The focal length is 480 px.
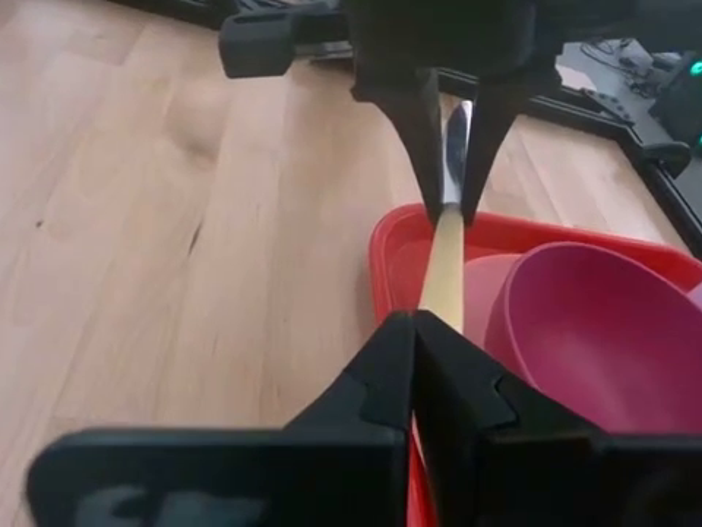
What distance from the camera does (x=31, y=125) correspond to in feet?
1.09

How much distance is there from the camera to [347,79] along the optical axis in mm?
505

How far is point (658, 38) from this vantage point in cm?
15.3

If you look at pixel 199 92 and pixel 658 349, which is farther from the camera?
pixel 199 92

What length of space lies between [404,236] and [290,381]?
144 mm

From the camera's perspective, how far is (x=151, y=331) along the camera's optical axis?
0.26 m

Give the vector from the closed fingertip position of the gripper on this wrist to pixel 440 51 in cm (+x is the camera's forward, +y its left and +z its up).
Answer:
(3.6, -1.5, 8.3)

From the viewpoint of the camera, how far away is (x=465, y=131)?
271 millimetres

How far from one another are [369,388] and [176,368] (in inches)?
8.16

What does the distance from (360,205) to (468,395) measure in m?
0.32

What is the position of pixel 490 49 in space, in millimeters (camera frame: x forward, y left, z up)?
(141, -42, 64)

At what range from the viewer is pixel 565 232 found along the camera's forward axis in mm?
409

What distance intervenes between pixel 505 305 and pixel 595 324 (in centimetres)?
10.9

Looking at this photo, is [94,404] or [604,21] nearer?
[604,21]

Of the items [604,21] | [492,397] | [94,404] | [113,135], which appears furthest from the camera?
[113,135]

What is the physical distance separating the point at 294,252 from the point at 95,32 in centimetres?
29.1

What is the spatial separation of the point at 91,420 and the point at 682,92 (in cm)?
385.9

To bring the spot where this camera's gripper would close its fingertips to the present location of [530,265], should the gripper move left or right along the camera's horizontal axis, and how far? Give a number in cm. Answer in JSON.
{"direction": "right", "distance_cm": 8.8}

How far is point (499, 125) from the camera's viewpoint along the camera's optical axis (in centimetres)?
19.1

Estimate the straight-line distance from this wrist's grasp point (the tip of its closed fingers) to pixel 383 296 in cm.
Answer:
19.0

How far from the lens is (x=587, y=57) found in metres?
3.52

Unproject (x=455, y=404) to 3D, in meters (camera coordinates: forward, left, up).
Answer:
(0.070, -0.015, -0.021)

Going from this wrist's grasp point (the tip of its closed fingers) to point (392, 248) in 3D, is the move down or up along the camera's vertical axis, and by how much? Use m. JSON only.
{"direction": "up", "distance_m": 0.029}

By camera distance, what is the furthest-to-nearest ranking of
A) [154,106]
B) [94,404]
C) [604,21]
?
[154,106] → [94,404] → [604,21]

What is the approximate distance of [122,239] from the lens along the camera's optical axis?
0.960ft

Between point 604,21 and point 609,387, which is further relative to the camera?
point 609,387

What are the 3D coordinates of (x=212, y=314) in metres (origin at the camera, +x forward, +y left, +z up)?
(0.278, 0.080, -0.029)
